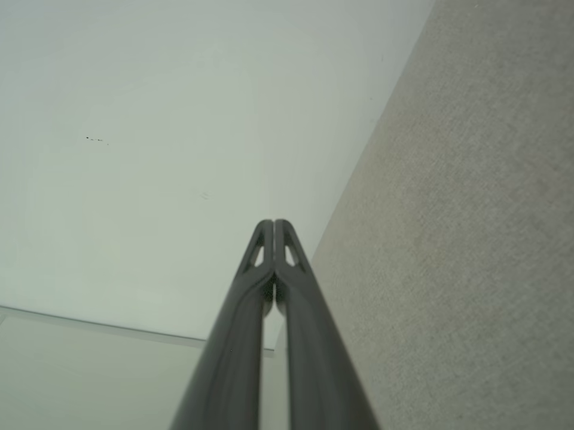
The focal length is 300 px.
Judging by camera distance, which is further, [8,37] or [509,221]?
[8,37]

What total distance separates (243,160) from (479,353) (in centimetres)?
55.7

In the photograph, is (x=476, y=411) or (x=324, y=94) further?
(x=324, y=94)

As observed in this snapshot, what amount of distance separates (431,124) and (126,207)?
0.708m

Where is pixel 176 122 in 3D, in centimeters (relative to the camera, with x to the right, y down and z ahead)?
(-23.1, -19.2, 59.4)

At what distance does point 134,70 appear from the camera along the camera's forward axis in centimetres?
53.6

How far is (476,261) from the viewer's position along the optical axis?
18.2 centimetres

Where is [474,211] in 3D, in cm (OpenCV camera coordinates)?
(11.9, -0.3, 19.1)

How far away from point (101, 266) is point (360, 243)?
2.663 ft

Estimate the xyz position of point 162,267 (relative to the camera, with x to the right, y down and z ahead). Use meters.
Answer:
(-0.366, 0.155, 0.841)

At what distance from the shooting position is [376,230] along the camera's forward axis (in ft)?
1.037

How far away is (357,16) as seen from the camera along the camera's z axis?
490 millimetres

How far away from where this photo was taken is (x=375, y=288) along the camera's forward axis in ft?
0.956

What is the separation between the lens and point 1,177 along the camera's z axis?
2.187 feet

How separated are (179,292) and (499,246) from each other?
0.895 metres

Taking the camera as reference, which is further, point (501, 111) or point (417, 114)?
point (417, 114)

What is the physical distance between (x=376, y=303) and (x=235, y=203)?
0.495 metres

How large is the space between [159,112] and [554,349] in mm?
649

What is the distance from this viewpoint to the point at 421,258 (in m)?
0.232

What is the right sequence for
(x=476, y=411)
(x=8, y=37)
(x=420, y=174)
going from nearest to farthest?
(x=476, y=411)
(x=420, y=174)
(x=8, y=37)

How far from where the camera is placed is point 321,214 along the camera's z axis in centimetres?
73.5

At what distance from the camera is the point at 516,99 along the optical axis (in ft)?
0.580

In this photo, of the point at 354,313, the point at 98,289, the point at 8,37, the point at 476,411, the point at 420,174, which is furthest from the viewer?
the point at 98,289
